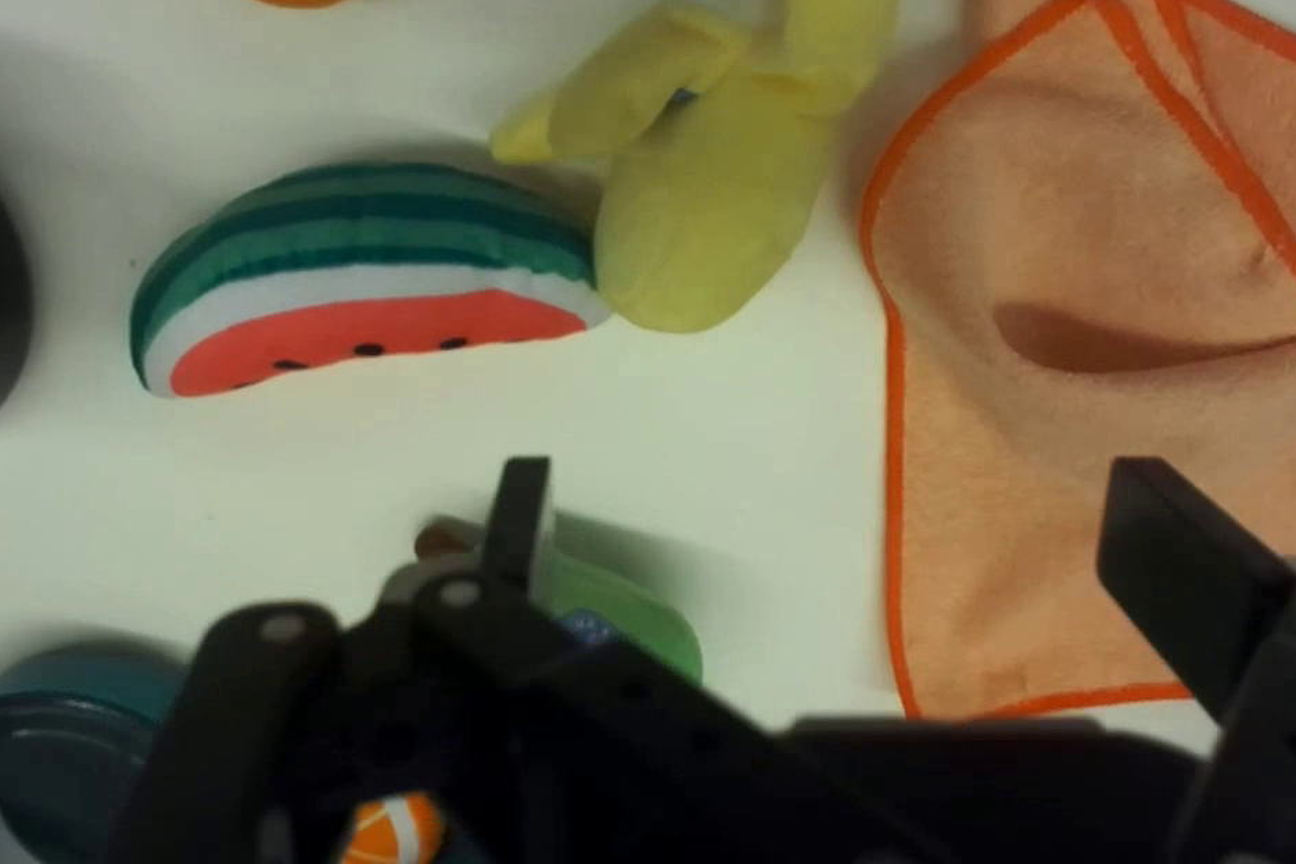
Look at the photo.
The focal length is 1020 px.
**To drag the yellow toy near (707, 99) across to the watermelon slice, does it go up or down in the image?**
Down

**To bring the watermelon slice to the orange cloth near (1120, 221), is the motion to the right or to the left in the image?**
Right

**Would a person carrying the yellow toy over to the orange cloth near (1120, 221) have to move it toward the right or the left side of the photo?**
Right

